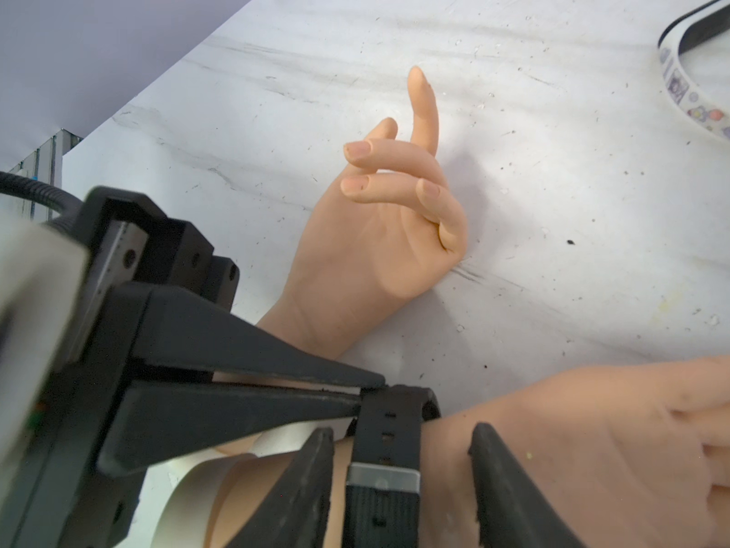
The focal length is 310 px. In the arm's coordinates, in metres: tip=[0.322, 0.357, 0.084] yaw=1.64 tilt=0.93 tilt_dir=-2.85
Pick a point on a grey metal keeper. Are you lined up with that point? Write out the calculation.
Grey metal keeper: pixel (383, 478)
Going straight down, the gripper lands at: (401, 444)
Error right in the picture: about -0.004 m
Error up in the picture: about -0.008 m
Picture right, in the arm's axes = (cos(yaw), sin(yaw)) = (cos(1.64), sin(1.64)) = (-0.069, 0.998)
Picture up, in the arm's axes = (-sin(yaw), cos(yaw)) = (-0.998, -0.069)
Move = error right * picture right + error up * picture up = -0.004 * (-0.069, 0.998) + (-0.008) * (-0.998, -0.069) = (0.008, -0.003) m
Target = tip + move = (0.322, 0.357) + (0.008, -0.003) = (0.330, 0.354) m
Distance to move = sqrt(0.008^2 + (-0.003)^2) = 0.009 m
Lined up (within 0.02 m)? 0.009 < 0.02, so yes
